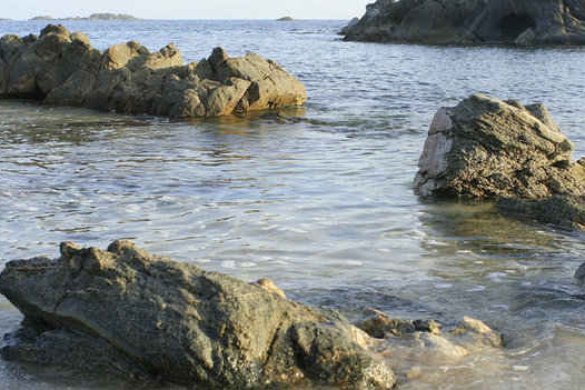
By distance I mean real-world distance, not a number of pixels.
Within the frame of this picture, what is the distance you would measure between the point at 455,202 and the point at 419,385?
4862 millimetres

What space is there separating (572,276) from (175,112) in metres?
12.5

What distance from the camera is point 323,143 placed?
12.9 meters

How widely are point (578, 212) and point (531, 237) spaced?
85 cm

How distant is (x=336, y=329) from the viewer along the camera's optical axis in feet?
12.5

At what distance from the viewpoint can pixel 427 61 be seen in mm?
37022

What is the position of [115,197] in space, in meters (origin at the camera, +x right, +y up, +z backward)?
(-2.20, -0.03, -8.35)

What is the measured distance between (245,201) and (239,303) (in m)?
4.50

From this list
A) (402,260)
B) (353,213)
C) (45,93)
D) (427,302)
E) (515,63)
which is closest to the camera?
(427,302)

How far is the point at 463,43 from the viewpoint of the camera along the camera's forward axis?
184ft

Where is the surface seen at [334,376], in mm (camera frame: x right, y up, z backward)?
(224, -970, -3617)

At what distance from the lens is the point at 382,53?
43846 millimetres

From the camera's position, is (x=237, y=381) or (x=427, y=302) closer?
(x=237, y=381)

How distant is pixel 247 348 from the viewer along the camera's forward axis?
3.58 m

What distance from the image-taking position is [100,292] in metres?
3.78

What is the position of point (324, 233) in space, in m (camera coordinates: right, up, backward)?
(0.32, -0.40, -6.84)

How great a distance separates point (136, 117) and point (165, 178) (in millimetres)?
7778

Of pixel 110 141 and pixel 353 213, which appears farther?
pixel 110 141

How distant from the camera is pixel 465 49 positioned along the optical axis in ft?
161

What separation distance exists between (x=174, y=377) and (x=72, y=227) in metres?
3.76

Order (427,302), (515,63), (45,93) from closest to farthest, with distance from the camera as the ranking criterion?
1. (427,302)
2. (45,93)
3. (515,63)

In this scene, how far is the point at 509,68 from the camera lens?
3241 centimetres

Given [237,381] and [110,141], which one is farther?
[110,141]
